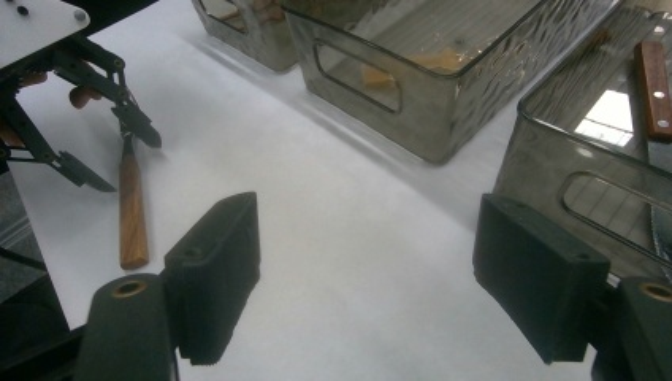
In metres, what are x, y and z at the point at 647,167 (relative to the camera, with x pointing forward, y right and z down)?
(0.131, 0.120, -0.009)

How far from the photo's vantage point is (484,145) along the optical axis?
24.6 cm

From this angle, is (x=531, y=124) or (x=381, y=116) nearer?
(x=531, y=124)

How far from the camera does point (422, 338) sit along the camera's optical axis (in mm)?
181

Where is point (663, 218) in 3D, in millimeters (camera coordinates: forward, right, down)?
(190, 181, 15)

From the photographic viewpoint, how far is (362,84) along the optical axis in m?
0.291

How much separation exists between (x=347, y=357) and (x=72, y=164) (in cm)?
22.6

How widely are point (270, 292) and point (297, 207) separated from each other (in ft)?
0.201

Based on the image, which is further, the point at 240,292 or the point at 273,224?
the point at 273,224

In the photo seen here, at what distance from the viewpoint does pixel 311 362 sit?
0.182 metres

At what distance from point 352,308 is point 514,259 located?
0.420 feet

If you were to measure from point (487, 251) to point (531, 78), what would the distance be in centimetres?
23.3

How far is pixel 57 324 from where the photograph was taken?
0.276 metres

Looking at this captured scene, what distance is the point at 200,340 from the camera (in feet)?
0.225

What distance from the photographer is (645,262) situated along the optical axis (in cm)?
16.0

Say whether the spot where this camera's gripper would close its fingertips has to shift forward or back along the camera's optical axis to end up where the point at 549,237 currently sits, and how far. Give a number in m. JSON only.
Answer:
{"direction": "back", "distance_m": 0.038}

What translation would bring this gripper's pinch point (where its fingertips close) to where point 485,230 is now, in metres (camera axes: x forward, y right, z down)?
(-0.019, 0.032, 0.004)

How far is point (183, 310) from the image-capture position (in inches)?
2.60

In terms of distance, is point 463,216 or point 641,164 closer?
point 641,164

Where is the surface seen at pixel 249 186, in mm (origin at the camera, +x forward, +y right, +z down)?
(259, -64, -3)

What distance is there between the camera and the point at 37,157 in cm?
22.5

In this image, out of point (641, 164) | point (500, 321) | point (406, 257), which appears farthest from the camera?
point (406, 257)

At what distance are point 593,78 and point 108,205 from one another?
380mm

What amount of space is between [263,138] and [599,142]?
0.800 feet

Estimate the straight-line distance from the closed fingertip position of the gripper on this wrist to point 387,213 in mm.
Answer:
118

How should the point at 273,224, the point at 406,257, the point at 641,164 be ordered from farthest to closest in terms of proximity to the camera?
the point at 273,224 > the point at 406,257 > the point at 641,164

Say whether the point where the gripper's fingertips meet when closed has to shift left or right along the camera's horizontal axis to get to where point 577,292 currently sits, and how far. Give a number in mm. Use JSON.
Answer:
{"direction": "right", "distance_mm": 38}
